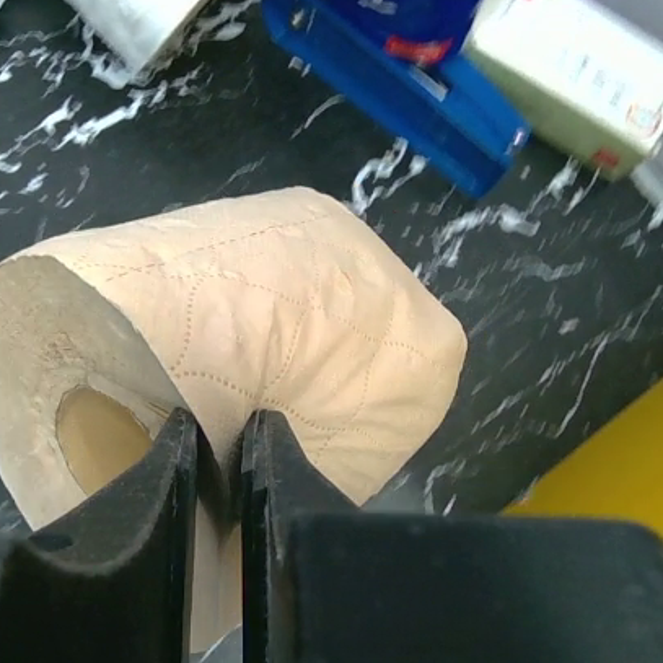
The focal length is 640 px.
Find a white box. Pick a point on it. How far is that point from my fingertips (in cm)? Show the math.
Where the fingertips would meet: at (228, 422), depth: about 14.9 cm
White box: at (597, 87), depth: about 31.7 cm
Ahead = object depth - fingertip depth = 31.7 - 14.9 = 16.8 cm
Right of the fingertips: about 17.5 cm
Down from the fingertips: about -14.8 cm
Straight-line distance = sqrt(ahead^2 + right^2 + down^2) = sqrt(16.8^2 + 17.5^2 + (-14.8)^2) = 28.4 cm
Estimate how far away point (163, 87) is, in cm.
33.6
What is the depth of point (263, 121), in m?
0.336
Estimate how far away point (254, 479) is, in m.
0.099
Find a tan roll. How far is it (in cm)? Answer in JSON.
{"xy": [223, 310], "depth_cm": 14.0}
